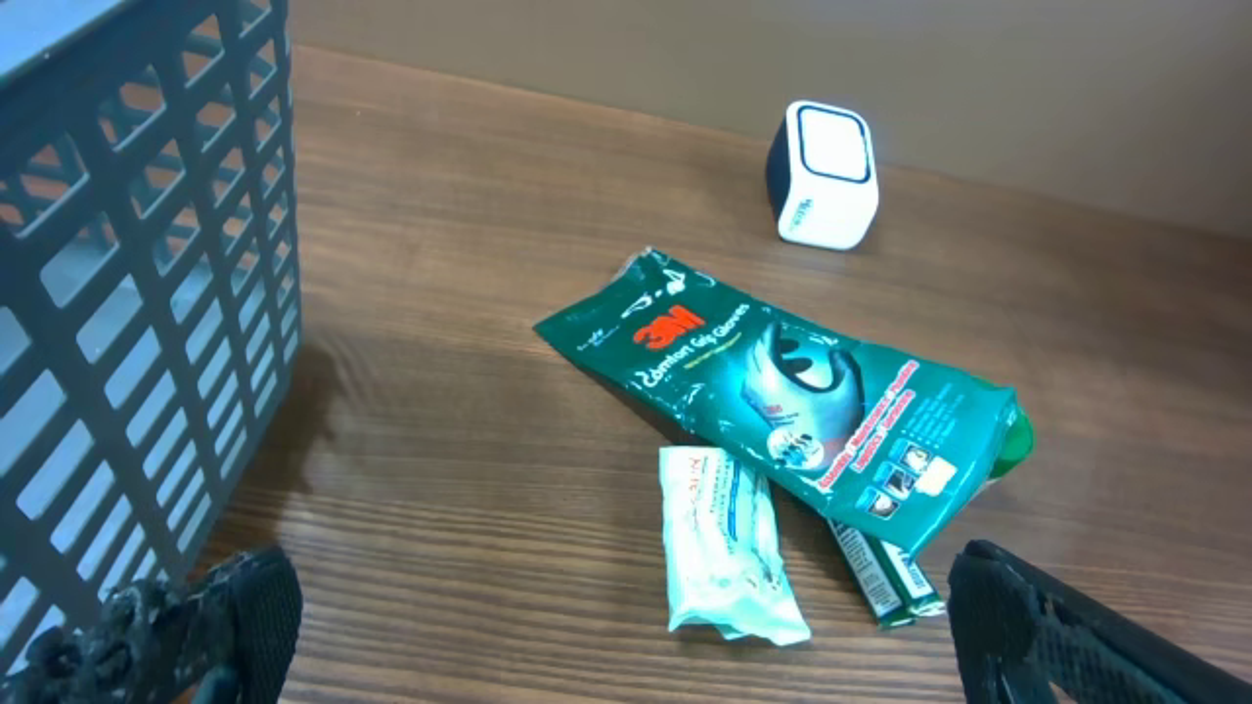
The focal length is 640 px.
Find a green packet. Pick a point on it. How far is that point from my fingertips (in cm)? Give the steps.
Where the fingertips would meet: at (622, 578), depth ≈ 9.5 cm
Green packet: at (881, 433), depth ≈ 36.4 cm
Forward = object depth − fingertip depth = 36.4 − 9.5 = 26.9 cm
Right of the fingertips ≈ 14.5 cm
Down from the fingertips ≈ 1.2 cm
Total distance = √(forward² + right² + down²) = √(26.9² + 14.5² + 1.2²) = 30.6 cm
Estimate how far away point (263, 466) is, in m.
0.35
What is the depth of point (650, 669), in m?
0.33
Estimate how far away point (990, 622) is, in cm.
8.2
